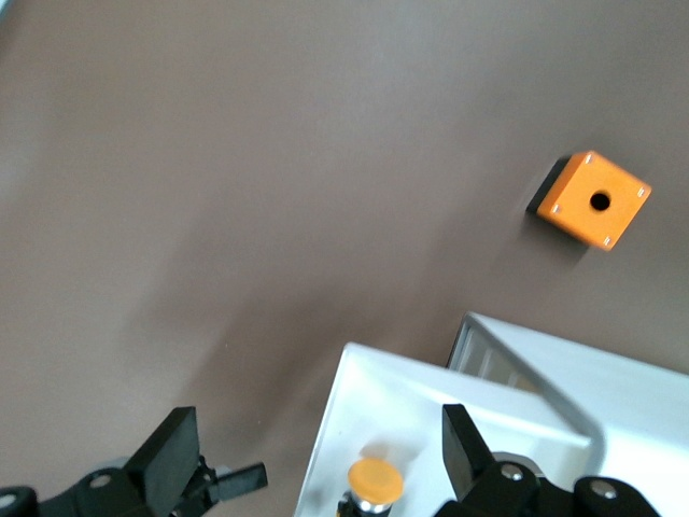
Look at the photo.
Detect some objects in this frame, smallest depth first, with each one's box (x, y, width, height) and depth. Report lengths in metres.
1. orange push button: [348, 458, 56, 47]; 0.280 m
2. orange push button: [529, 151, 122, 99]; 0.420 m

